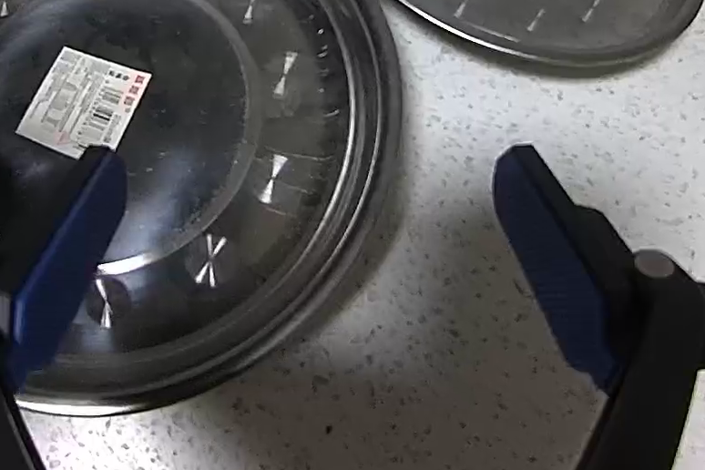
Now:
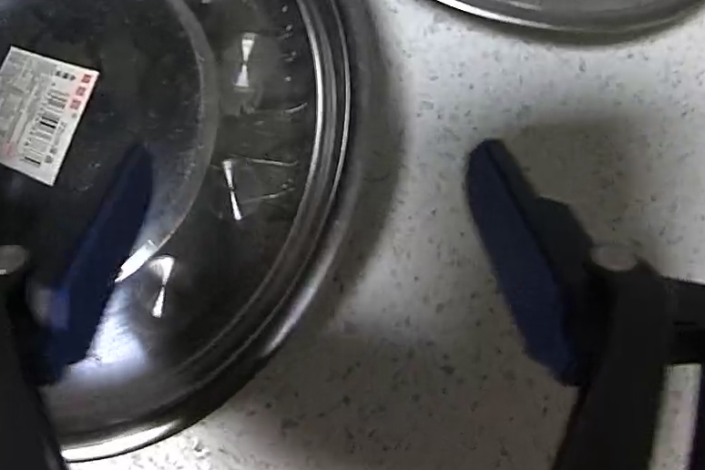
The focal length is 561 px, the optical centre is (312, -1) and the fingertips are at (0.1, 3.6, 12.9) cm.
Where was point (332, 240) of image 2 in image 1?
[366, 221]
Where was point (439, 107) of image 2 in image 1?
[445, 121]
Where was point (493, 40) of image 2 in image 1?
[488, 70]
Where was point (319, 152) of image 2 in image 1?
[352, 151]
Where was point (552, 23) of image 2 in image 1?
[539, 55]
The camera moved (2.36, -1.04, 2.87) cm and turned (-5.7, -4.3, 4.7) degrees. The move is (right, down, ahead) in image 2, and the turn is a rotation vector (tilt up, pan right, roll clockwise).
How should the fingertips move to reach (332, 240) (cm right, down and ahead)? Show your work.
In image 1: (366, 221)
Lens distortion: large, but it has little effect on this depth
With the camera's turn undone = (366, 221) rotated by (5.7, 4.3, -4.7) degrees = (422, 154)
Shift in x = 422 - 332 = 90 px
Pixels from centre = 422 - 312 = 110 px
Depth = (focal length · move right - pixels from centre · move ahead) / shift = (561 · 2.36 - 110 · 2.87) / 90 = (1323.96 - 315.7) / 90 = 1008.26 / 90 = 11.2 cm
Right of the camera ≈ 0.4 cm
Down from the camera ≈ 5.1 cm
Offset = (right, down, depth) - fingertips = (0.4, 5.1, 11.2) - (0.1, 3.6, 12.9) = (0.3, 1.5, -1.7) cm
Between the fingers? yes
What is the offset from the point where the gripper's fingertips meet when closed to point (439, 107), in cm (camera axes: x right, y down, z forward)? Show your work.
In image 1: (445, 121)
Lens distortion: small
With the camera's turn undone = (445, 121) rotated by (5.7, 4.3, -4.7) degrees = (495, 53)
Shift in x = 495 - 439 = 56 px
Pixels from centre = 495 - 312 = 183 px
Depth = (focal length · move right - pixels from centre · move ahead) / shift = (561 · 2.36 - 183 · 2.87) / 56 = (1323.96 - 525.21) / 56 = 798.75 / 56 = 14.3 cm
Right of the camera = (x - centre x) · depth / focal length = (439 - 312) · 14.3 / 561 = 3.2 cm
Down from the camera = (y - centre y) · depth / focal length = (107 - (-1)) · 14.3 / 561 = 2.8 cm
Offset = (right, down, depth) - fingertips = (3.2, 2.8, 14.3) - (0.1, 3.6, 12.9) = (3.1, -0.8, 1.4) cm
Between the fingers? maybe
